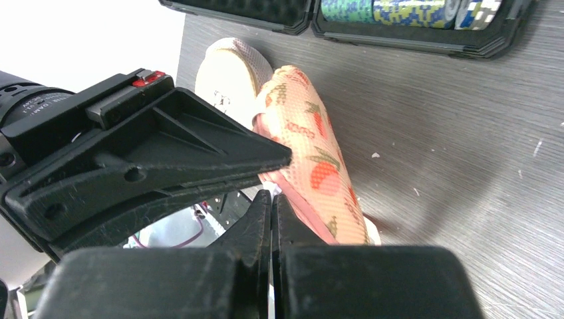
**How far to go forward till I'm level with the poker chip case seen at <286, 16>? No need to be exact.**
0.30 m

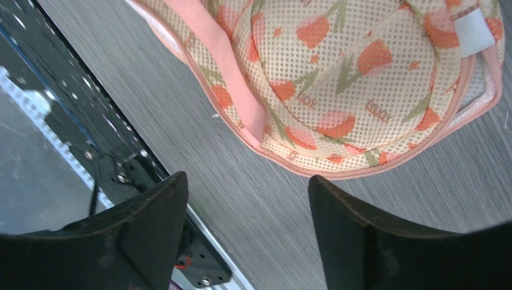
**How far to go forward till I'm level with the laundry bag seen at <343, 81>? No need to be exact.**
0.06 m

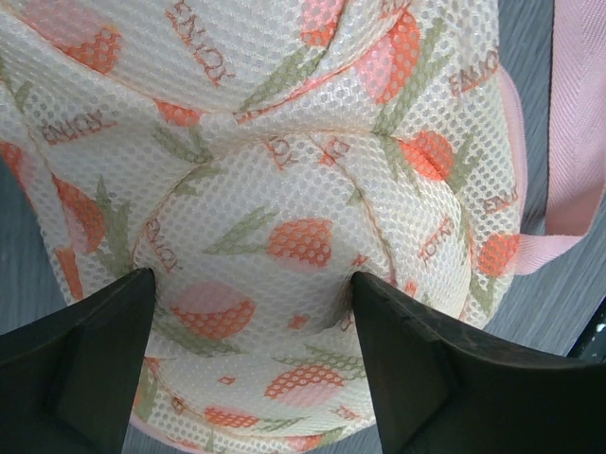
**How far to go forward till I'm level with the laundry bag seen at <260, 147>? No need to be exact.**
0.02 m

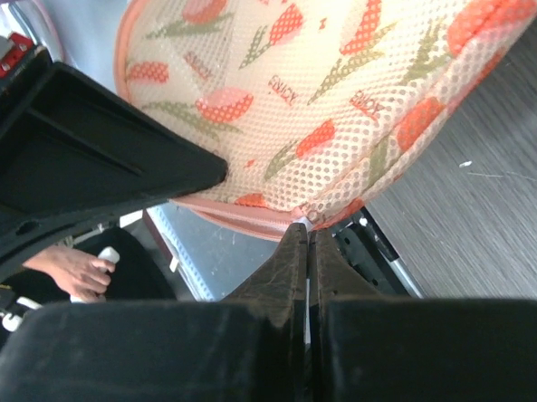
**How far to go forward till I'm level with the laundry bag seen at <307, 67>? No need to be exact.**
0.07 m

